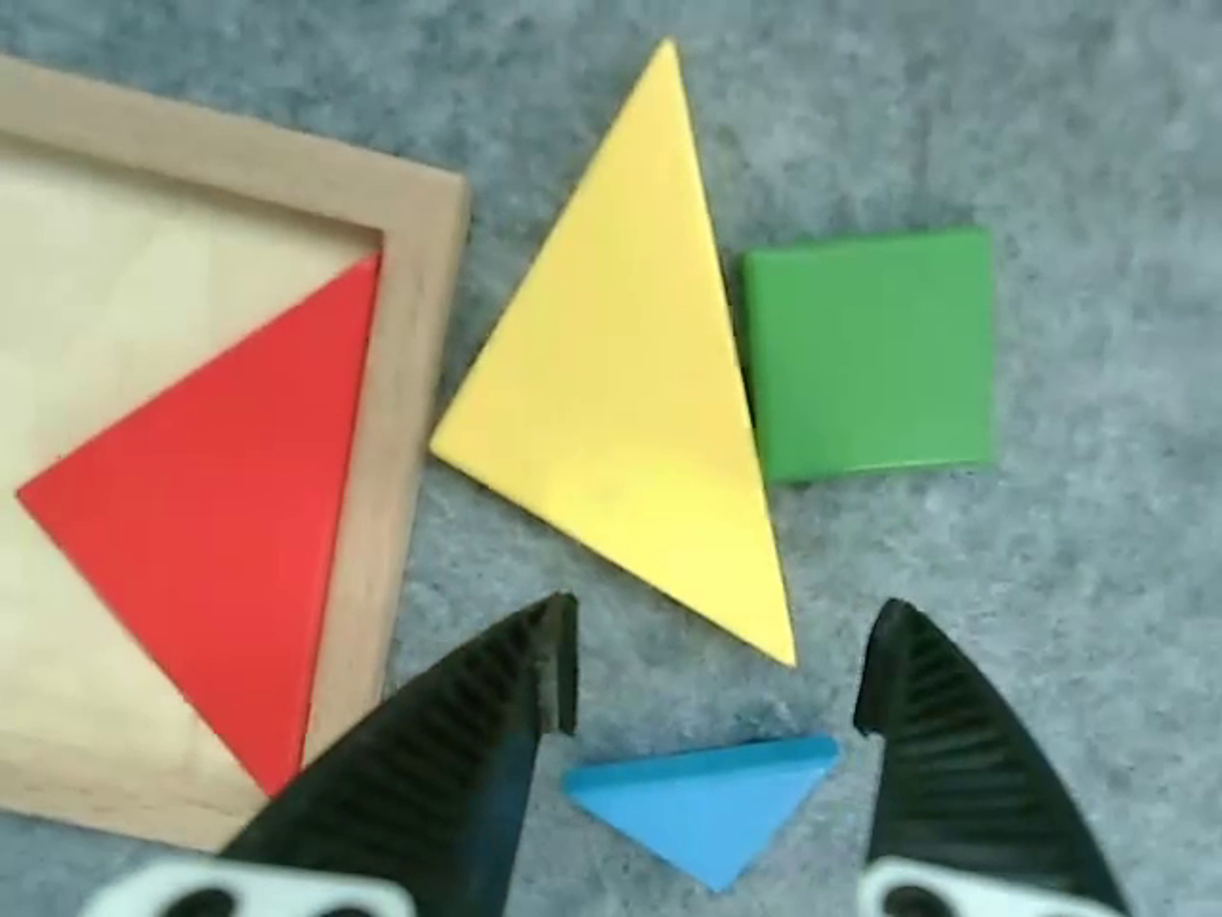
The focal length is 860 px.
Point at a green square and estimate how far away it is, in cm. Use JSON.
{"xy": [869, 352], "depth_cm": 12.7}
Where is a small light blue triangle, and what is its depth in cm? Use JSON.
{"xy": [707, 805], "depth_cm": 14.7}
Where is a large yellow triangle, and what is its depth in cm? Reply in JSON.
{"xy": [631, 423], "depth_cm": 13.0}
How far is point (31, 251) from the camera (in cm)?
13.1
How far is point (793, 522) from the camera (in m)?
0.14
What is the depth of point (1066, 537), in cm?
14.4
